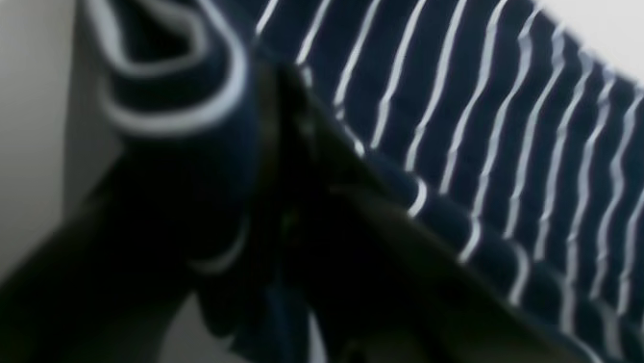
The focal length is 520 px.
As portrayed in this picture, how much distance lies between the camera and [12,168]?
17.2 cm

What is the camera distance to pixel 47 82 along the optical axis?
179 mm

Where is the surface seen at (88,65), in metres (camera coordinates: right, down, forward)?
(-0.090, -0.044, 0.187)

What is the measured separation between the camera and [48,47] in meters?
0.180

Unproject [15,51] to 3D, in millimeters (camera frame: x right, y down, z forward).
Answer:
(-112, -47, 174)

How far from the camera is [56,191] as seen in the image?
7.03 inches

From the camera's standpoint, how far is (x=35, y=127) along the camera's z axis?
177 mm

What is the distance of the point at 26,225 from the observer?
0.174 metres

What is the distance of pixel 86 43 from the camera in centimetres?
18.7

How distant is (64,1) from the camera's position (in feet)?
0.604

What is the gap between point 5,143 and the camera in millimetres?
172
